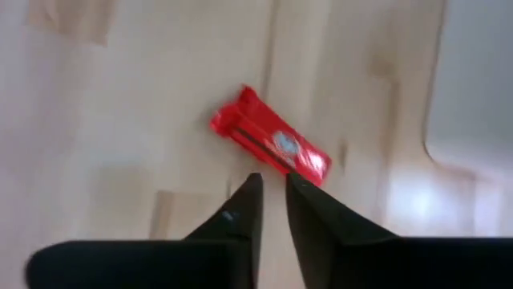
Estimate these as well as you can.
lateral gap from the gripper to the red-wrapped candy bar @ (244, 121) ... Left 1.7 cm.
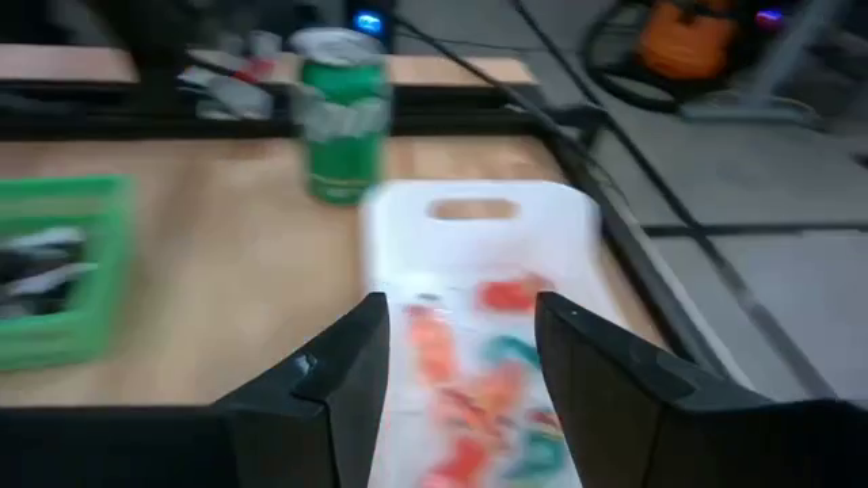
lateral gap from the gripper to the green can ... Left 6.9 cm.
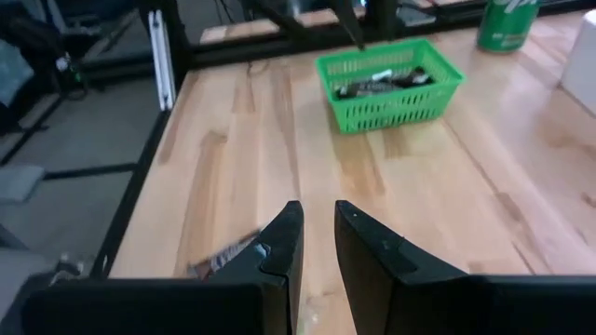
lateral gap from the gripper to the green basket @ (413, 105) ... Right 12.3 cm.
